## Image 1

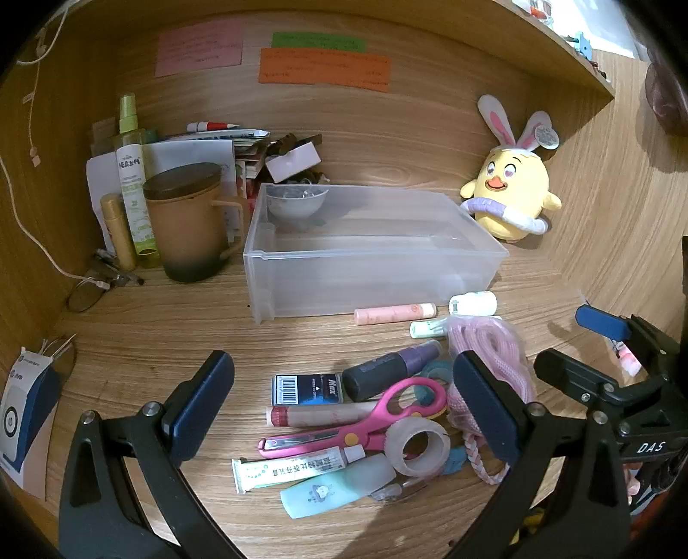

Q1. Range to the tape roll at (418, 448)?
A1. 15.0 cm

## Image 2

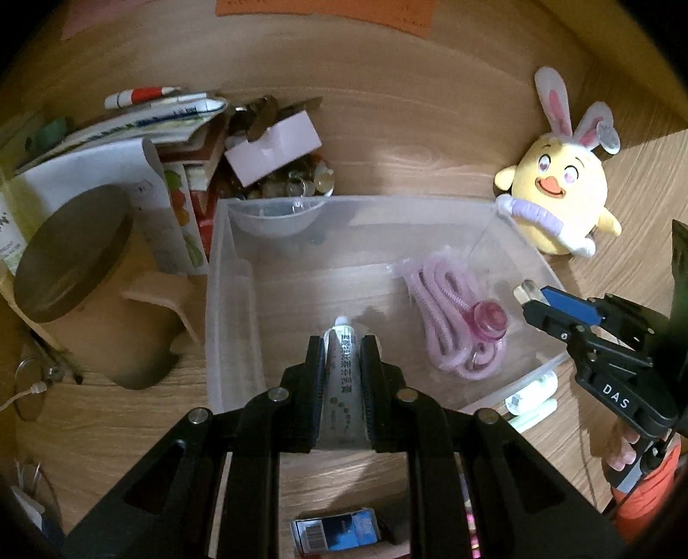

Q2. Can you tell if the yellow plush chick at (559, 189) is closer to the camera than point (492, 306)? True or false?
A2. false

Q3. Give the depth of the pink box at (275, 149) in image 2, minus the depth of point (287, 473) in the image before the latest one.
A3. 5.8 cm

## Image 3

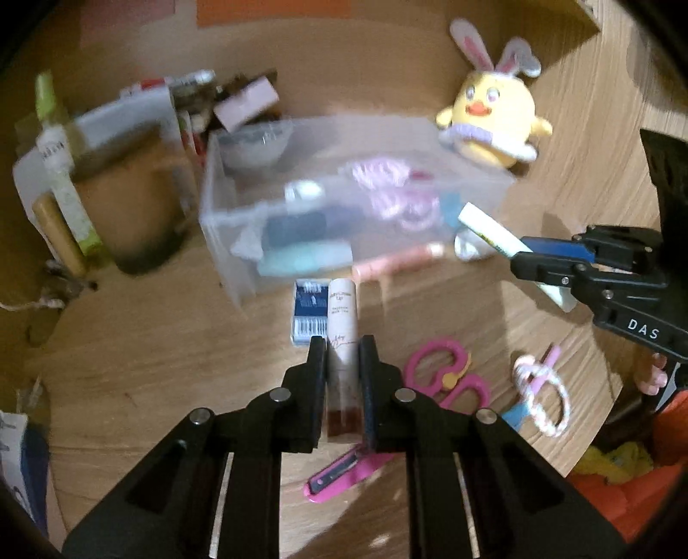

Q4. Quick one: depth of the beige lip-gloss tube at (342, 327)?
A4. 12.4 cm

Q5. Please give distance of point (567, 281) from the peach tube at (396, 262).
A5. 12.6 cm

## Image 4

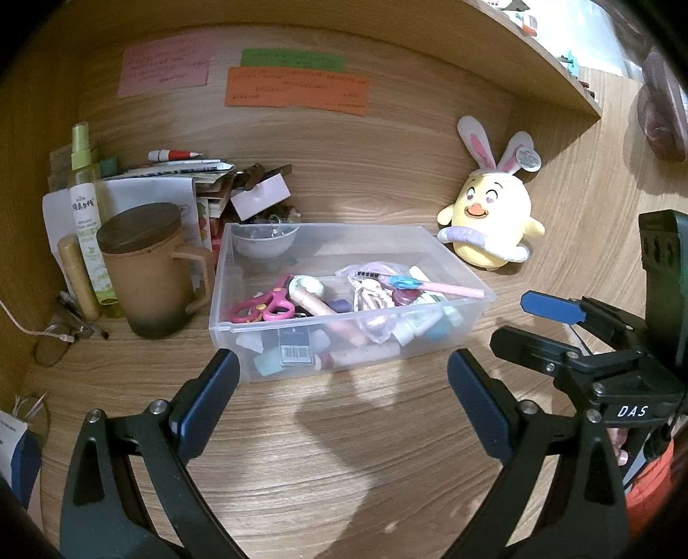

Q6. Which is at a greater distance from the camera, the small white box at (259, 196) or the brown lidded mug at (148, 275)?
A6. the small white box

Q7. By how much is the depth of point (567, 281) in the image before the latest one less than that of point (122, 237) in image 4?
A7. 4.6 cm

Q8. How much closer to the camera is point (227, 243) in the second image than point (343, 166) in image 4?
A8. 23.4 cm

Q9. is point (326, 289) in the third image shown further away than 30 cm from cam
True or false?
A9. false

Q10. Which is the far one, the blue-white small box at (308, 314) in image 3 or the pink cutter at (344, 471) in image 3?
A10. the blue-white small box

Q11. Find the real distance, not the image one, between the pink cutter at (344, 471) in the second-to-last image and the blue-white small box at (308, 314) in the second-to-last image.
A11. 9.9 cm

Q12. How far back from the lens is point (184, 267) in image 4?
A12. 21.2 cm

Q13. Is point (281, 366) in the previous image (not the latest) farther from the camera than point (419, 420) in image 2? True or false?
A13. true

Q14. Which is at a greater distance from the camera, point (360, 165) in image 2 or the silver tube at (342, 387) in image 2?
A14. point (360, 165) in image 2

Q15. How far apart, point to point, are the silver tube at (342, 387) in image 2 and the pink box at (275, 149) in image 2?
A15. 17.2 cm

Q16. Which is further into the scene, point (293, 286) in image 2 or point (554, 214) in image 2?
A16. point (554, 214) in image 2

